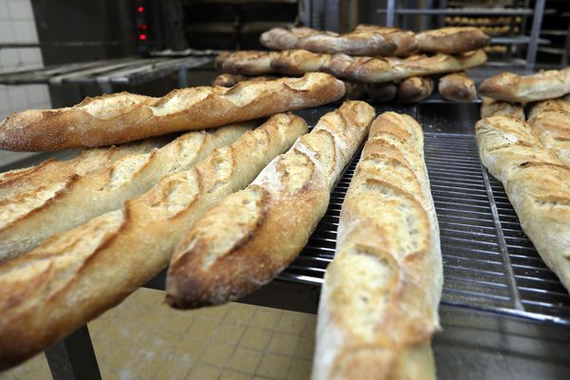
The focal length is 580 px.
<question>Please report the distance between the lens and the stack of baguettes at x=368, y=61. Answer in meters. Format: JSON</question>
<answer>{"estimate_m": 1.137}</answer>
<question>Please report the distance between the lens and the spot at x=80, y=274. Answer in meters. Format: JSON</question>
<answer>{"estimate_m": 0.645}</answer>
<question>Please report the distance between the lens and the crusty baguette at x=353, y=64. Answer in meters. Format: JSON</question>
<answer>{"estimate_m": 1.131}</answer>
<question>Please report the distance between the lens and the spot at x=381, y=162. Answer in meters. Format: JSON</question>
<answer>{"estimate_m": 0.816}</answer>
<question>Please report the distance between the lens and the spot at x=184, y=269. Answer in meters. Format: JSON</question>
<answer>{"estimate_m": 0.631}</answer>
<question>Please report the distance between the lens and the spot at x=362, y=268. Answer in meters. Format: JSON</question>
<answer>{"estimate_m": 0.628}</answer>
